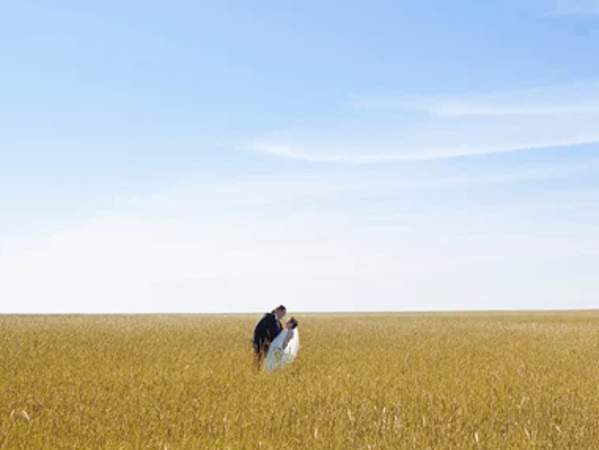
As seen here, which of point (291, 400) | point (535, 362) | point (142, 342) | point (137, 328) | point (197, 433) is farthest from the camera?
point (137, 328)

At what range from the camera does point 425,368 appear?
12.9 meters

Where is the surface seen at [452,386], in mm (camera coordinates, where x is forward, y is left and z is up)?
(10571, -2263, -2403)

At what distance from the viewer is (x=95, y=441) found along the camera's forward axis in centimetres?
649

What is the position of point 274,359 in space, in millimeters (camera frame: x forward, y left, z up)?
(11864, 425, -2268)

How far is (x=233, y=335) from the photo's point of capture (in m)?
22.3

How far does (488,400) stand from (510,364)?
497 cm

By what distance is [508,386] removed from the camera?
10.7 m

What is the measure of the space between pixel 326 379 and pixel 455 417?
3.16 metres

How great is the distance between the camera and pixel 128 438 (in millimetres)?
6673

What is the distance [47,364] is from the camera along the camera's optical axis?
512 inches

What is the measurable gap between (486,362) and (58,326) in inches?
723

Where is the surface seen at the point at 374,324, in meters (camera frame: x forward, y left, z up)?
(34.98, -3.71, -4.94)

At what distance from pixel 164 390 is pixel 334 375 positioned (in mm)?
3110

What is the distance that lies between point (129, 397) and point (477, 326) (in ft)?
84.2

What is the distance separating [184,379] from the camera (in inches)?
425

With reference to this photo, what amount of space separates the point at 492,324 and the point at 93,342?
22.7 metres

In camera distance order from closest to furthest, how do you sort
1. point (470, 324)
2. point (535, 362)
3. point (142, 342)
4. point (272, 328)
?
point (272, 328)
point (535, 362)
point (142, 342)
point (470, 324)

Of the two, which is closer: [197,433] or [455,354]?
[197,433]

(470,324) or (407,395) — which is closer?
(407,395)

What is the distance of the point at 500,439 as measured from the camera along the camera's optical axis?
691cm

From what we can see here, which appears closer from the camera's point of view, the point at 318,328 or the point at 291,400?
the point at 291,400

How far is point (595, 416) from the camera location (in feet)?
27.9
